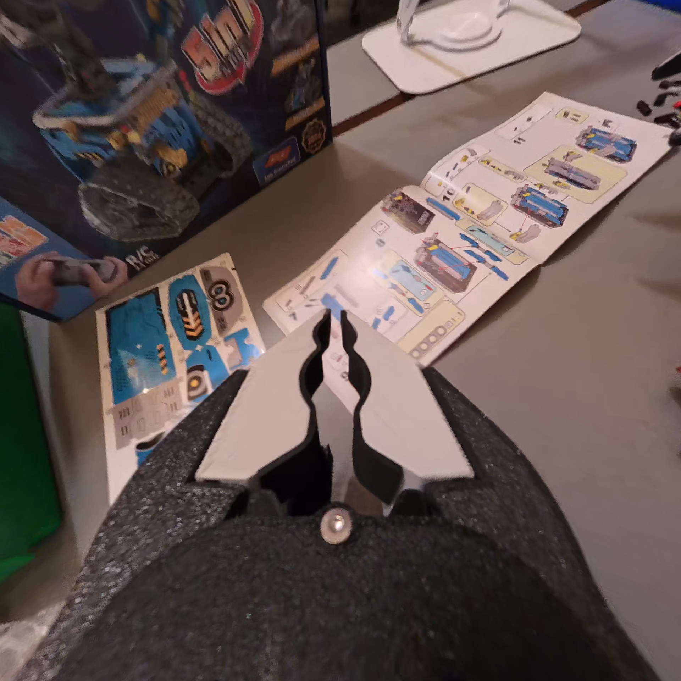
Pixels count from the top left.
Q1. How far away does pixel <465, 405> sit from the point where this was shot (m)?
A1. I'd estimate 0.082 m.

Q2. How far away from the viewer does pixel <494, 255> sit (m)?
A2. It's about 0.207 m away.

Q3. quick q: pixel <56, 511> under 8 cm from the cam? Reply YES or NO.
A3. NO

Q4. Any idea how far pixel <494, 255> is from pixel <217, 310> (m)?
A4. 0.222 m or so.

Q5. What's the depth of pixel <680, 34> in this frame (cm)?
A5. 30.8 cm, roughly.

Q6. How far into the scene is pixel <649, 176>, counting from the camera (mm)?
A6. 239 mm.

